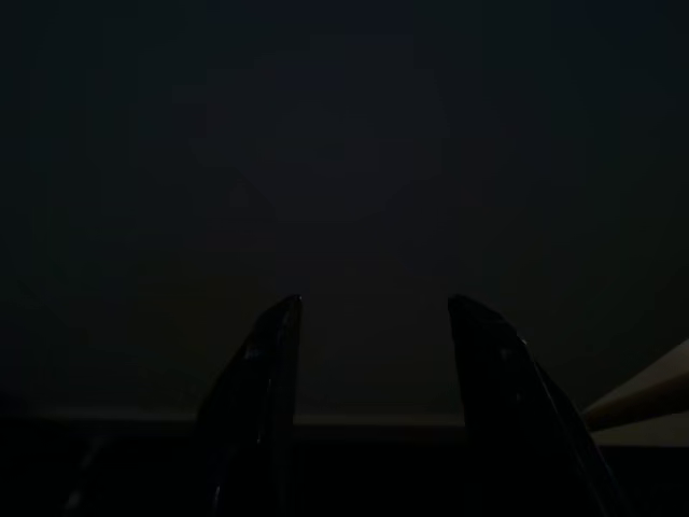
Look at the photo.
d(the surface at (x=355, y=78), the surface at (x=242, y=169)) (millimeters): 85
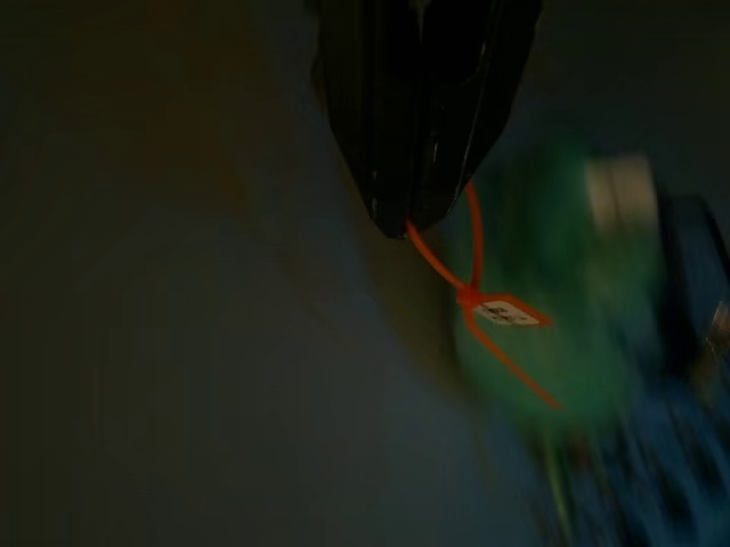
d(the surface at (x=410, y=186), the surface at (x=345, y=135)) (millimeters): 16
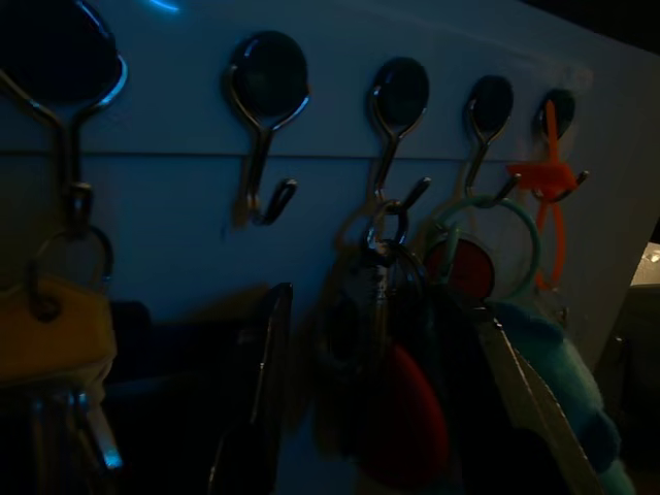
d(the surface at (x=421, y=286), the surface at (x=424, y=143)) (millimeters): 46
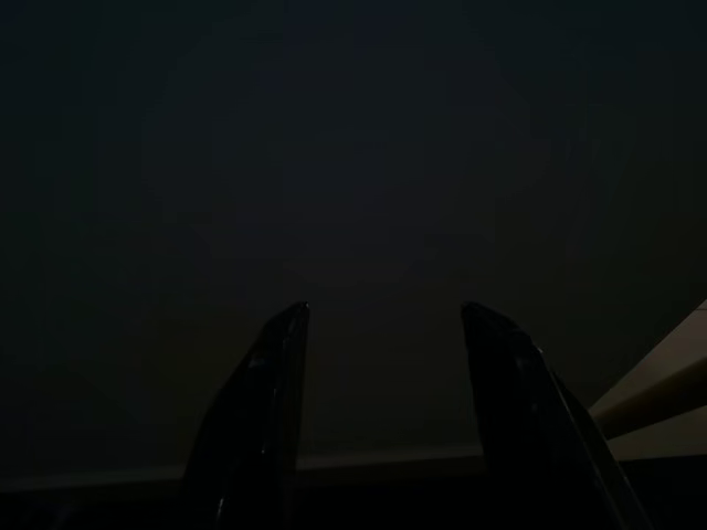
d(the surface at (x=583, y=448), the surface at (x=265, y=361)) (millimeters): 55
